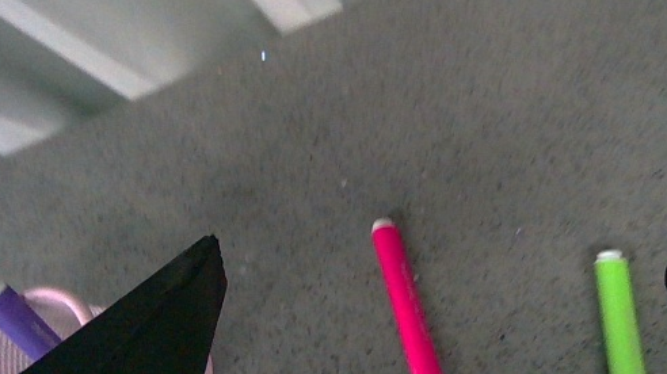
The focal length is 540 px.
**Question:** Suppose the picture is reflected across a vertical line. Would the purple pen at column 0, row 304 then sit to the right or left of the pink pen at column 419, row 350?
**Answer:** Right.

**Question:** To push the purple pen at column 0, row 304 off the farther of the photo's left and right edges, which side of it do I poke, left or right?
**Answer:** Left.

